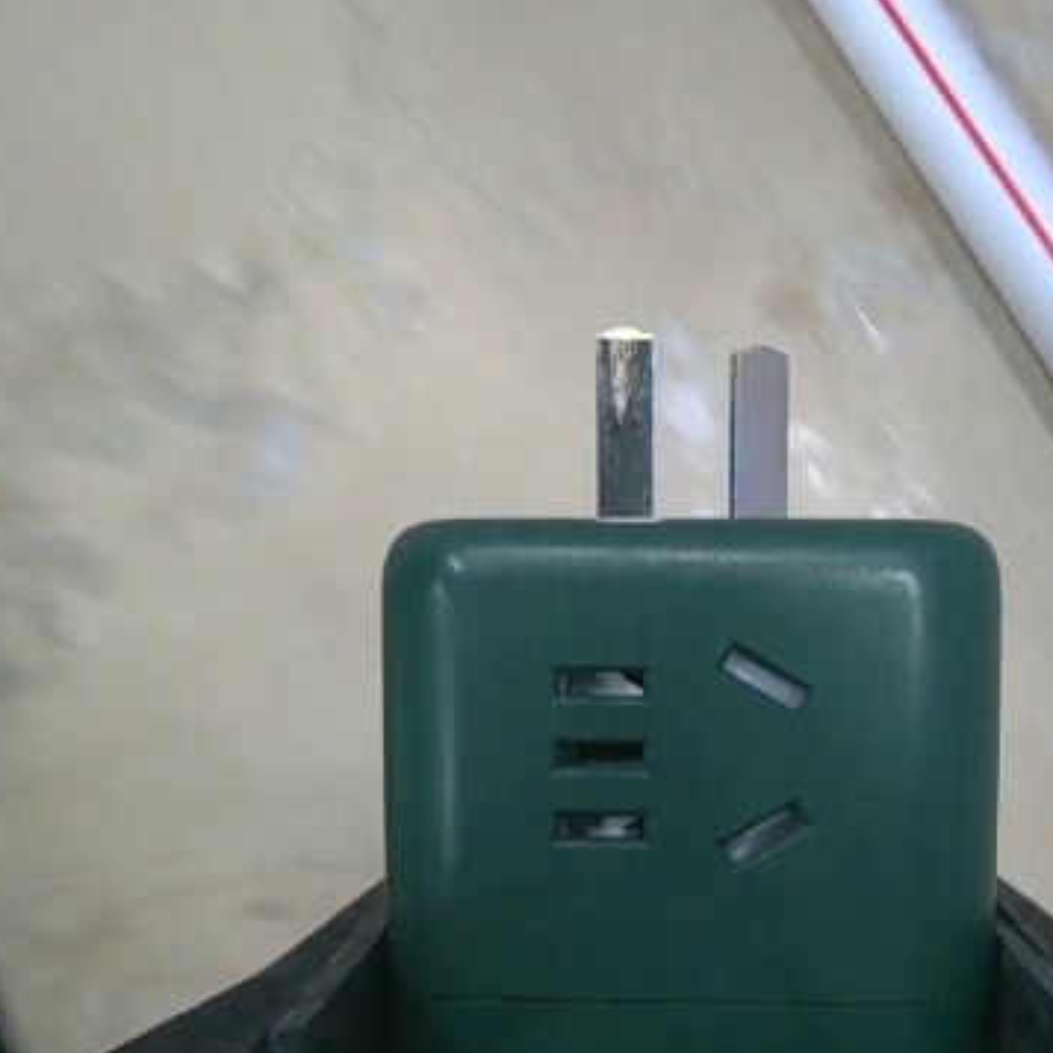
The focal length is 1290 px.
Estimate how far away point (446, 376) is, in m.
0.343
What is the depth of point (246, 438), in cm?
35.8
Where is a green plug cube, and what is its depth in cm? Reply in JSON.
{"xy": [694, 691], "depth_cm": 11.3}
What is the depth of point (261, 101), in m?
0.370
